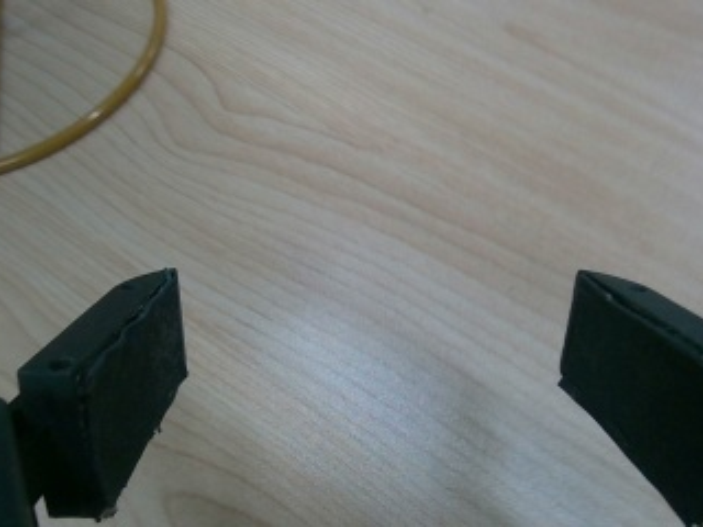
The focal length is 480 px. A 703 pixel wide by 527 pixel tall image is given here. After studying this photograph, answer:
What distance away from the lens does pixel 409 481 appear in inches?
5.18

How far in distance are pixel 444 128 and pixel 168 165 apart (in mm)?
107

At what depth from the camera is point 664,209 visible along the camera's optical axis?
171 mm

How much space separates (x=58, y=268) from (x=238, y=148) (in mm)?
77

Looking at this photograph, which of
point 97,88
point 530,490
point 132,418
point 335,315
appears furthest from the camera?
point 97,88

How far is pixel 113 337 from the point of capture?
70 millimetres

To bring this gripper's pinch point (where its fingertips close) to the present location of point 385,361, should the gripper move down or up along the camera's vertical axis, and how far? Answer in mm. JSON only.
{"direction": "down", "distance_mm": 21}

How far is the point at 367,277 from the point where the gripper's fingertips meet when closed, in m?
0.046

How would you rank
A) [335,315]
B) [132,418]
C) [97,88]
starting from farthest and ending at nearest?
[97,88] > [335,315] > [132,418]

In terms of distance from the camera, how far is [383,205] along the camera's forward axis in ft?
0.560

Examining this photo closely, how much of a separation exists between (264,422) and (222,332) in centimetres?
3.1

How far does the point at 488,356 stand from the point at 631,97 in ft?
0.416

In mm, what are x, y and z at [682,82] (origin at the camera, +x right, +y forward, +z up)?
(134, 198, 73)

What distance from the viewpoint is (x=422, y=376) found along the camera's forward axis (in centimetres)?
14.4

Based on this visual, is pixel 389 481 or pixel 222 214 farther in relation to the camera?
pixel 222 214

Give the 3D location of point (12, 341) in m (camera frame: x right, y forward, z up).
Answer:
(-0.109, 0.147, -0.025)

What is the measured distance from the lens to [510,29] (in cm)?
21.1

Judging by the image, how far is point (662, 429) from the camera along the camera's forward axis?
7.4cm

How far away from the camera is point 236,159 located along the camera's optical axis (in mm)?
179

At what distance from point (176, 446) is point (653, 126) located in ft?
0.670

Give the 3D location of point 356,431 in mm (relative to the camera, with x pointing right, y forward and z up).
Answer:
(1, 137, -48)

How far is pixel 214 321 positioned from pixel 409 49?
0.464 feet

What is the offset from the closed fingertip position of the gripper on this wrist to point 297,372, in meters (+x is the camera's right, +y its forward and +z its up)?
(-0.020, 0.032, -0.025)

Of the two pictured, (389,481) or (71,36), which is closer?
(389,481)

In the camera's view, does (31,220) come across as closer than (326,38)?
Yes

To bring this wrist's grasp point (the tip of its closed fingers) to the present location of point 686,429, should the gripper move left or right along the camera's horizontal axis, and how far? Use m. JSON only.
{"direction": "right", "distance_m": 0.044}

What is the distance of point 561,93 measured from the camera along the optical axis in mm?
195
